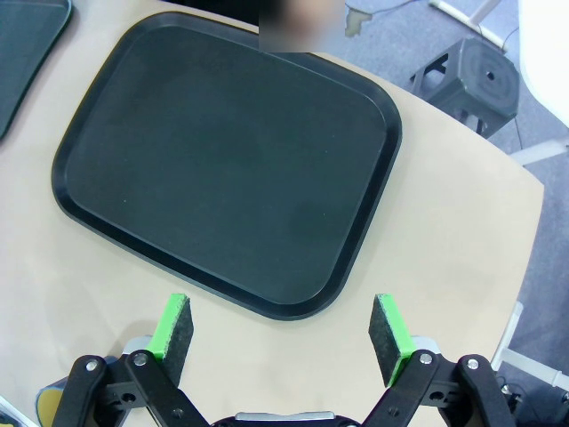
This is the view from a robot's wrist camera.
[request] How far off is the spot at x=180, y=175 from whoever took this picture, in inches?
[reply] 12.3 inches.
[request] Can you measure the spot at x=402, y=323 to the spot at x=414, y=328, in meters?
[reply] 0.244 meters.
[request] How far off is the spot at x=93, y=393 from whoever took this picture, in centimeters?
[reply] 7.5 centimeters.
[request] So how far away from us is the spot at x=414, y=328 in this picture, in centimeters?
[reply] 32.1 centimeters.
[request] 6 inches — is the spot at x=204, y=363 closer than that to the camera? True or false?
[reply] False.
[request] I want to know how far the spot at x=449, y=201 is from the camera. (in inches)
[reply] 13.0 inches.
